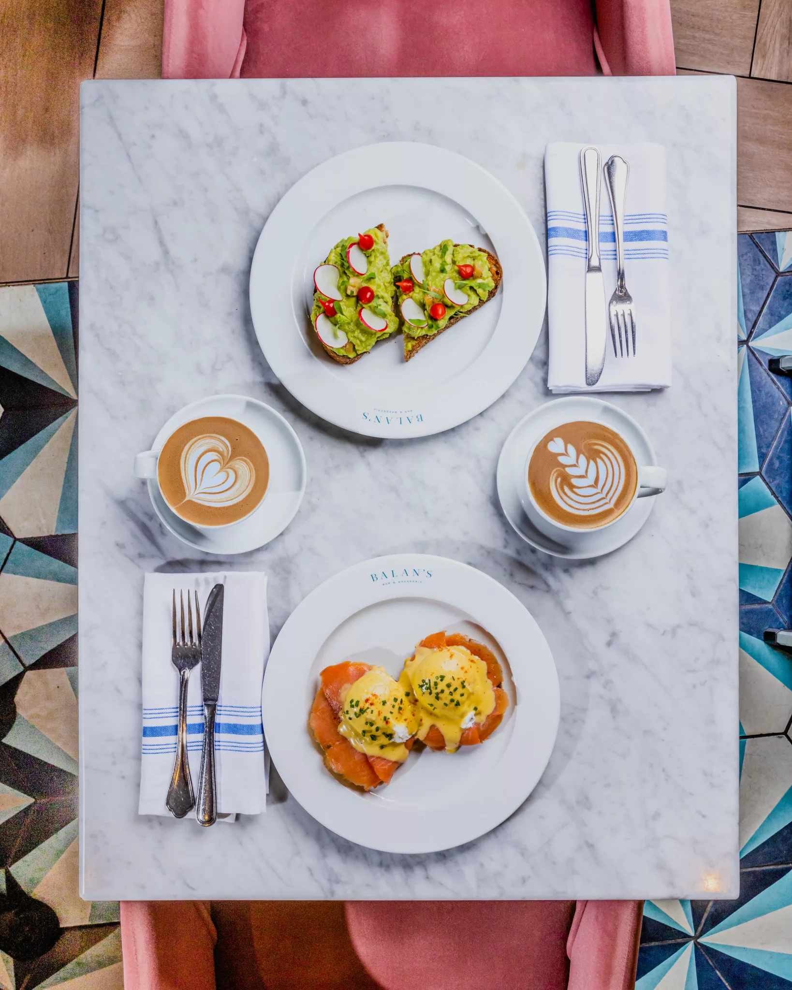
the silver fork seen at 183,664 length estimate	8.1 in
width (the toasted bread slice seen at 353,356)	3.0 in
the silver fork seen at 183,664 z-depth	34.1 in
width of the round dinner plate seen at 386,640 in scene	10.6 in
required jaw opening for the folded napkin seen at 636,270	4.4 in
